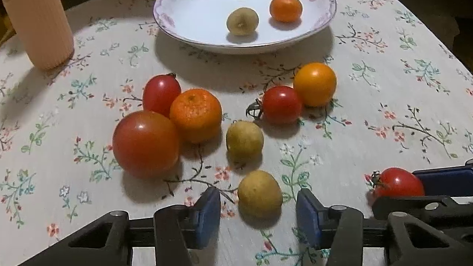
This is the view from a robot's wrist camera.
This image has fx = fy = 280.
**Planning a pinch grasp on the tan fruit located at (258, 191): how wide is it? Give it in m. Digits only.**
0.023

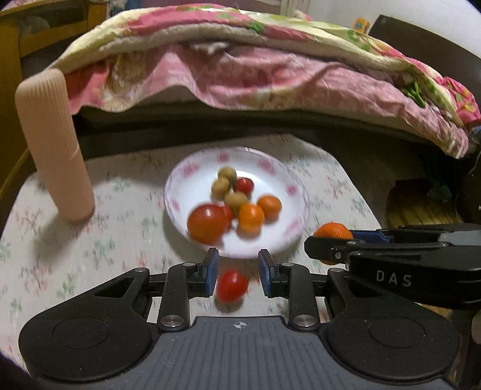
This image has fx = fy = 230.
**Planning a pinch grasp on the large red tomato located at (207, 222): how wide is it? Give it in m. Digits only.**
0.038

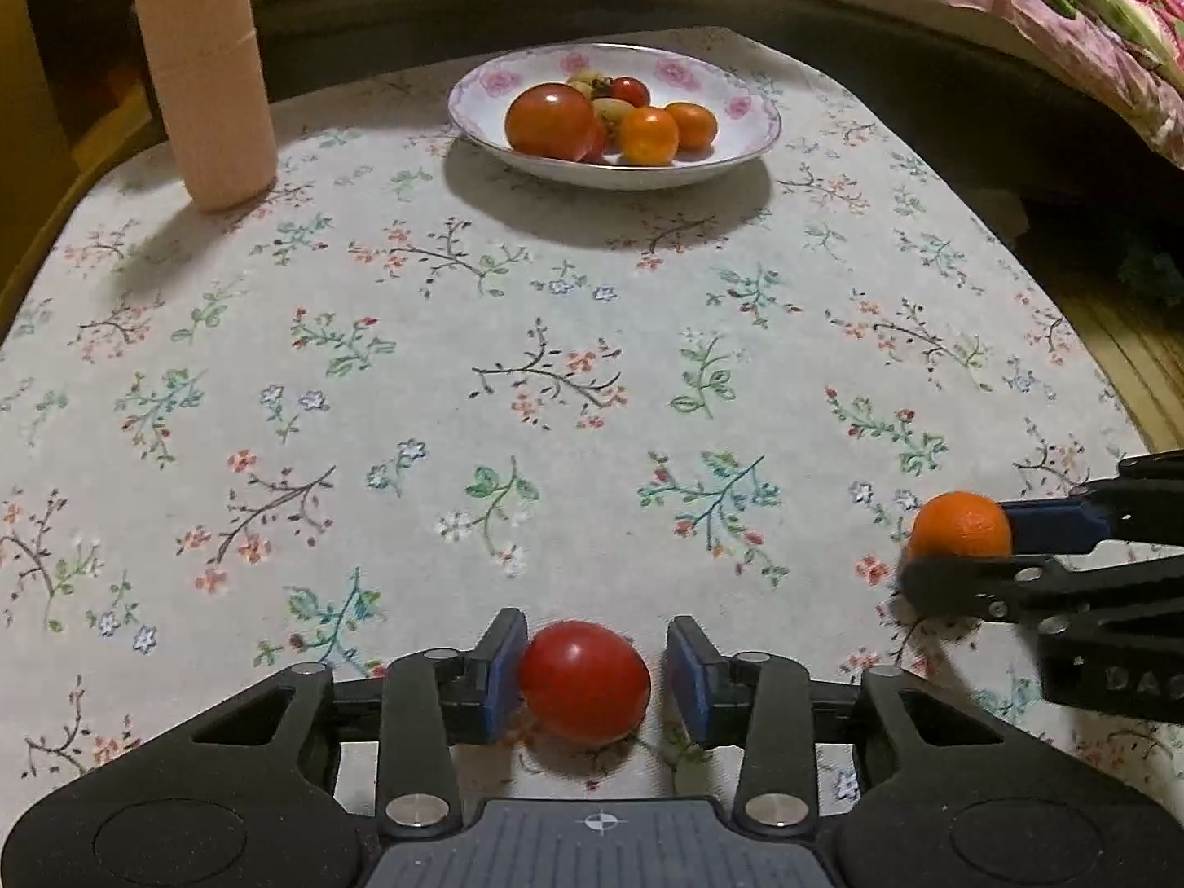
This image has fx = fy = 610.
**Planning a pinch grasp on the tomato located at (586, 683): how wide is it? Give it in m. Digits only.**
0.031

